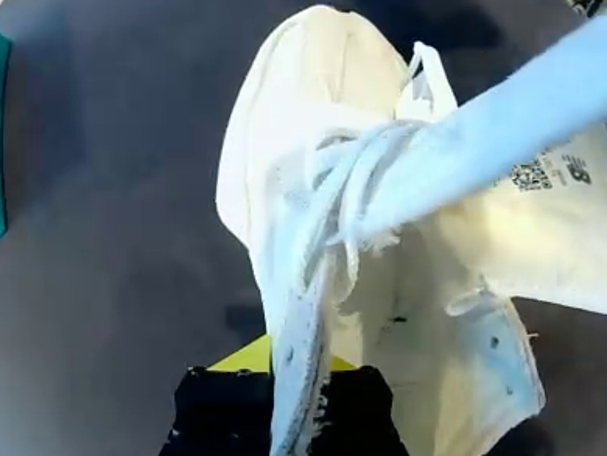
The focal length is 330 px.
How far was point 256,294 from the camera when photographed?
0.661 ft

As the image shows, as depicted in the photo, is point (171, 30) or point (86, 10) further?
point (86, 10)

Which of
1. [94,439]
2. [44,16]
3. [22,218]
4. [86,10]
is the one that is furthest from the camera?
[44,16]

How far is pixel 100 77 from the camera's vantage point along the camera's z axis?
0.827ft

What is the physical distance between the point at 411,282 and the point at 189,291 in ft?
0.47

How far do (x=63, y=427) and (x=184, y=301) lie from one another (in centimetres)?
20.7

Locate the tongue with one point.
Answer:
(601, 193)

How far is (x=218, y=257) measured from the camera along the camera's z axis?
0.21 metres

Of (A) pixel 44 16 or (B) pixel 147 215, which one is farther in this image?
(A) pixel 44 16

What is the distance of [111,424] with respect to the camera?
0.668 feet

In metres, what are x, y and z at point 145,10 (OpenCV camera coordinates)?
(-0.162, -0.225, 0.257)

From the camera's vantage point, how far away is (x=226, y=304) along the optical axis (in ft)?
0.67

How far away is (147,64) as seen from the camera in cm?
24.3

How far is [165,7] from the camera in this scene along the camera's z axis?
0.830ft

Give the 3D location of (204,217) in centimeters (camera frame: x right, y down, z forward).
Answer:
(-6.6, -0.7, 21.5)

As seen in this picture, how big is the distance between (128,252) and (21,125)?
247mm

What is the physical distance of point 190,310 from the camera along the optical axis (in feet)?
0.68

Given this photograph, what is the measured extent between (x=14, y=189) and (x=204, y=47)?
25.7 centimetres
